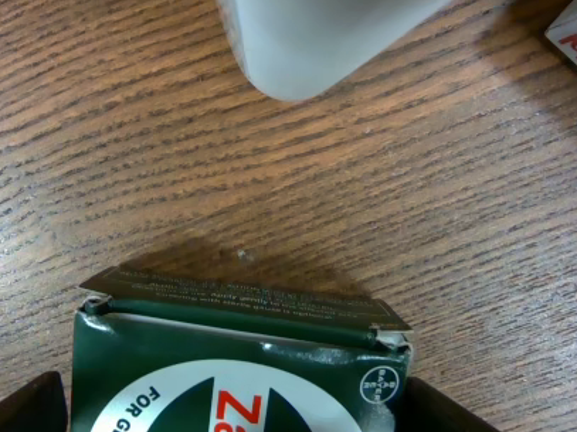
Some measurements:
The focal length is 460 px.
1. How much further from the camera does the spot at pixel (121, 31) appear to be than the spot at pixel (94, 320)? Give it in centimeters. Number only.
2.0
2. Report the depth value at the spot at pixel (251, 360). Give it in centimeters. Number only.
7.8
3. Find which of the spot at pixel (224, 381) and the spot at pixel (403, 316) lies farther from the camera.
spot at pixel (403, 316)
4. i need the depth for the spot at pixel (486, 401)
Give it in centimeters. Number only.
11.7
